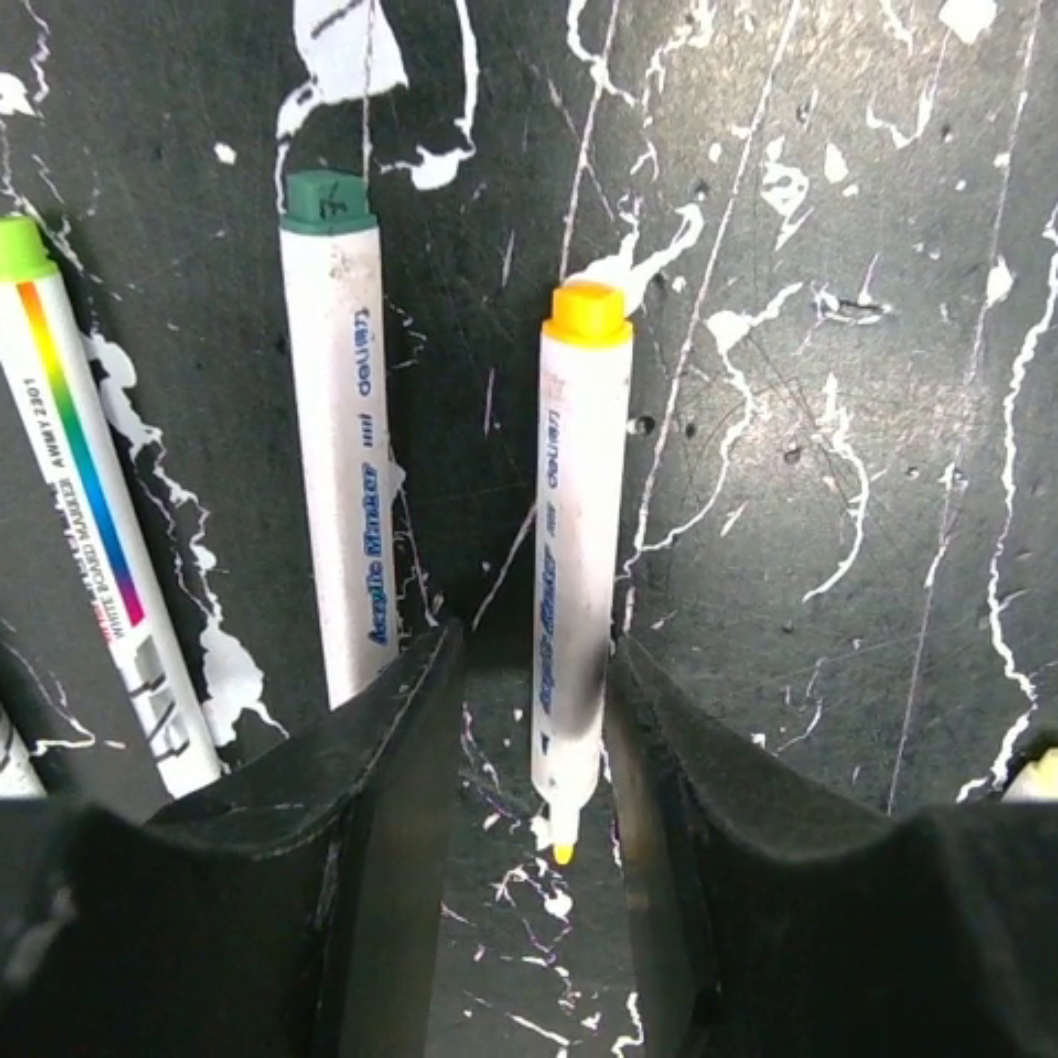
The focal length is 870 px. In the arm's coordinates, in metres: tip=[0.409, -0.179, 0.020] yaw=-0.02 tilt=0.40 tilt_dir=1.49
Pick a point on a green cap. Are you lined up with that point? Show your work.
Green cap: at (325, 203)
Spot straight below the gripper: (531, 644)
Error right in the picture ~ -0.025 m
Error up in the picture ~ 0.073 m
Picture right, in the arm's axes = (cos(yaw), sin(yaw)) = (cos(-0.02), sin(-0.02)) = (1.000, -0.020)
Picture up, in the arm's axes = (-sin(yaw), cos(yaw)) = (0.020, 1.000)
Move = error right * picture right + error up * picture up = -0.025 * (1.000, -0.020) + 0.073 * (0.020, 1.000) = (-0.024, 0.073) m
Goal = tip + move = (0.409, -0.179) + (-0.024, 0.073) = (0.385, -0.106) m
Length of the move = sqrt((-0.024)**2 + 0.073**2) = 0.077 m
Lined up (within 0.02 m)? 0.077 >= 0.02, so no
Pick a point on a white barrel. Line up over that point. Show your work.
White barrel: at (585, 384)
Spot straight below the gripper: (531, 644)
Error right in the picture ~ 0.008 m
Error up in the picture ~ 0.049 m
Picture right, in the arm's axes = (cos(yaw), sin(yaw)) = (cos(-0.02), sin(-0.02)) = (1.000, -0.020)
Picture up, in the arm's axes = (-sin(yaw), cos(yaw)) = (0.020, 1.000)
Move = error right * picture right + error up * picture up = 0.008 * (1.000, -0.020) + 0.049 * (0.020, 1.000) = (0.009, 0.049) m
Goal = tip + move = (0.409, -0.179) + (0.009, 0.049) = (0.418, -0.130) m
Length of the move = sqrt(0.009**2 + 0.049**2) = 0.050 m
Lined up before the move (within 0.02 m)? 0.050 >= 0.02, so no
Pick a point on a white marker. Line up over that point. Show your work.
White marker: at (20, 296)
Spot straight below the gripper: (531, 644)
Error right in the picture ~ -0.068 m
Error up in the picture ~ 0.061 m
Picture right, in the arm's axes = (cos(yaw), sin(yaw)) = (cos(-0.02), sin(-0.02)) = (1.000, -0.020)
Picture up, in the arm's axes = (-sin(yaw), cos(yaw)) = (0.020, 1.000)
Move = error right * picture right + error up * picture up = -0.068 * (1.000, -0.020) + 0.061 * (0.020, 1.000) = (-0.067, 0.062) m
Goal = tip + move = (0.409, -0.179) + (-0.067, 0.062) = (0.342, -0.117) m
Length of the move = sqrt((-0.067)**2 + 0.062**2) = 0.091 m
Lined up before the move (within 0.02 m)? 0.091 >= 0.02, so no
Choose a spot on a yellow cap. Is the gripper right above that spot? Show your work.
Yellow cap: at (589, 309)
Spot straight below the gripper: (531, 644)
Error right in the picture ~ 0.009 m
Error up in the picture ~ 0.059 m
Picture right, in the arm's axes = (cos(yaw), sin(yaw)) = (cos(-0.02), sin(-0.02)) = (1.000, -0.020)
Picture up, in the arm's axes = (-sin(yaw), cos(yaw)) = (0.020, 1.000)
Move = error right * picture right + error up * picture up = 0.009 * (1.000, -0.020) + 0.059 * (0.020, 1.000) = (0.010, 0.059) m
Goal = tip + move = (0.409, -0.179) + (0.010, 0.059) = (0.419, -0.120) m
Length of the move = sqrt(0.010**2 + 0.059**2) = 0.060 m
Lined up (within 0.02 m)? 0.060 >= 0.02, so no
